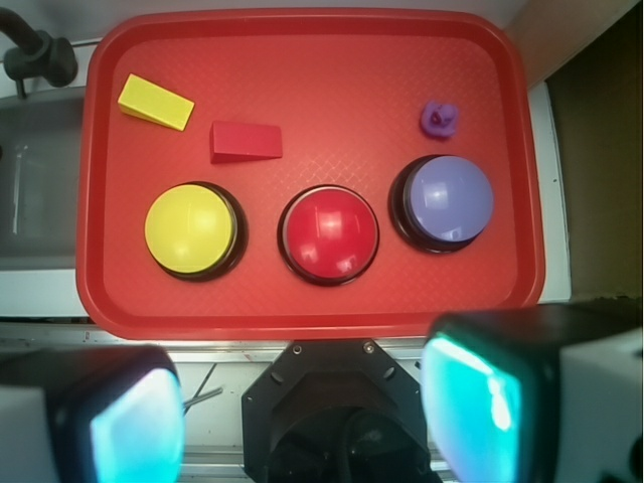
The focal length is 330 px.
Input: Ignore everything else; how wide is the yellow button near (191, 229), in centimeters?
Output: 6.9cm
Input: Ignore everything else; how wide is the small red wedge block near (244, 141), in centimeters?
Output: 3.2cm
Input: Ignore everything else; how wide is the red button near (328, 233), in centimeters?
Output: 8.0cm
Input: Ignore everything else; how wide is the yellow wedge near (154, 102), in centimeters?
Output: 3.2cm
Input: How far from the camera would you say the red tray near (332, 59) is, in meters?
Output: 0.304m
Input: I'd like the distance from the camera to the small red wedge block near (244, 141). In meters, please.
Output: 0.280m
